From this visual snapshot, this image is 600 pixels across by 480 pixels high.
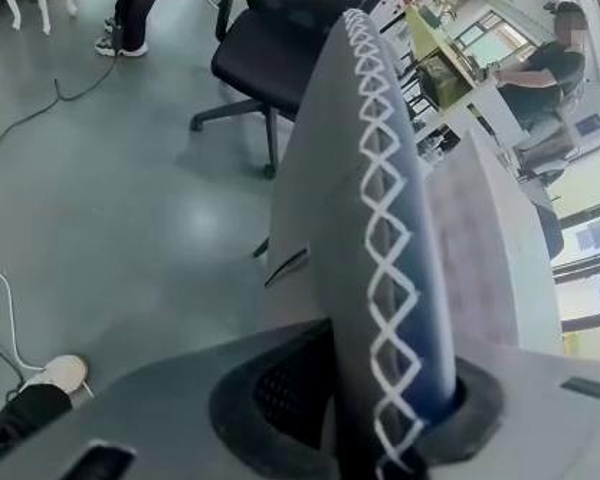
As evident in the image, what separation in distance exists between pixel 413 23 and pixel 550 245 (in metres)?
1.706

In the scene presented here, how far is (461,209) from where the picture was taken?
1.164 feet

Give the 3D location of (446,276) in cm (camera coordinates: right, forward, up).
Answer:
(28.5, 36.6, -8.0)

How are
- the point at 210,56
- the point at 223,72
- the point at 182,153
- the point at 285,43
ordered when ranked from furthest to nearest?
the point at 210,56
the point at 182,153
the point at 285,43
the point at 223,72

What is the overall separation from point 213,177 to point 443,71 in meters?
2.016

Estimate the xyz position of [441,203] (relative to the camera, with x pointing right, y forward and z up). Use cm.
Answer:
(30.6, 40.5, 7.8)

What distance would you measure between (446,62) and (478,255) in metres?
1.225

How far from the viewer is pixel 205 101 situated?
93.4 centimetres

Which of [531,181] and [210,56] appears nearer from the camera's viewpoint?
[210,56]

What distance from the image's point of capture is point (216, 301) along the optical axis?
2.542 feet

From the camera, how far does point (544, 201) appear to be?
179.3 centimetres

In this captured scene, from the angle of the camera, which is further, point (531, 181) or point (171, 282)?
point (531, 181)

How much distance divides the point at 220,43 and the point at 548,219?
6.086 feet

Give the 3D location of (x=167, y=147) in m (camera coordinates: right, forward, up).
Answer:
(-0.556, 0.819, 0.359)

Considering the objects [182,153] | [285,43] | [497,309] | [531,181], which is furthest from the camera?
[531,181]

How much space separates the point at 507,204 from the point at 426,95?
1340 millimetres

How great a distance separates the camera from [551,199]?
75.20 inches

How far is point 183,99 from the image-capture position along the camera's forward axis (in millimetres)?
890

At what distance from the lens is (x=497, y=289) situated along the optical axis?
0.265 metres

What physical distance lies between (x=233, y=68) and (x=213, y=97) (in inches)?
22.31

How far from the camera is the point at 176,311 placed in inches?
28.02

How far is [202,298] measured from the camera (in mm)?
760
